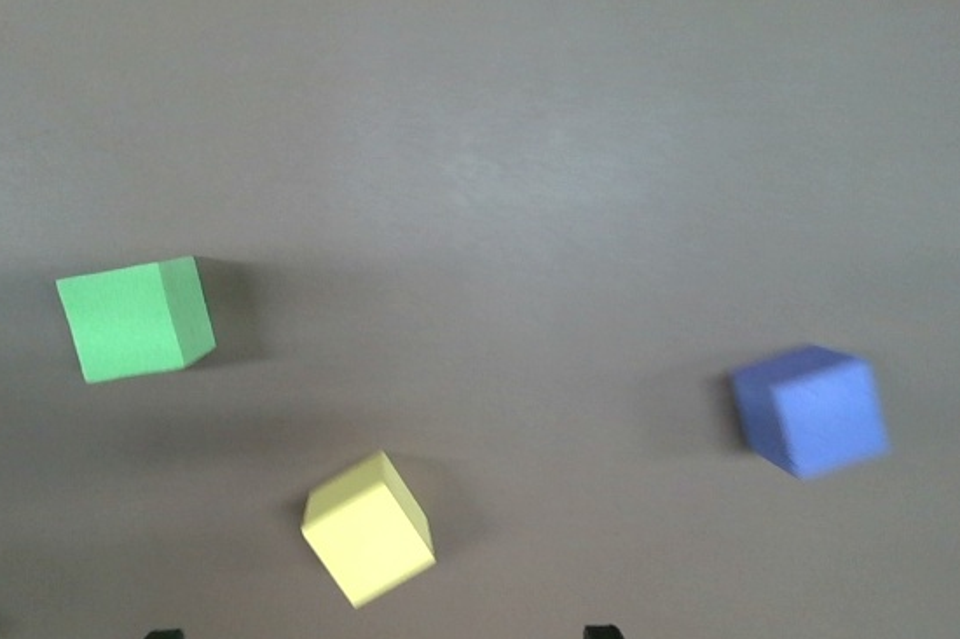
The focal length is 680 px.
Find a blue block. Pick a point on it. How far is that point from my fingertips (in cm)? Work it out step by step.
Where the fingertips would meet: at (387, 636), depth: about 16.4 cm
Blue block: at (809, 405), depth: about 41.0 cm
Ahead = object depth - fingertip depth = 41.0 - 16.4 = 24.6 cm
Right of the fingertips: about 24.1 cm
Down from the fingertips: about -5.0 cm
Total distance = sqrt(ahead^2 + right^2 + down^2) = sqrt(24.6^2 + 24.1^2 + (-5.0)^2) = 34.8 cm
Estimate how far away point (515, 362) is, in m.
0.456
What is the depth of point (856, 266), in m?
0.450
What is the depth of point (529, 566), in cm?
49.1
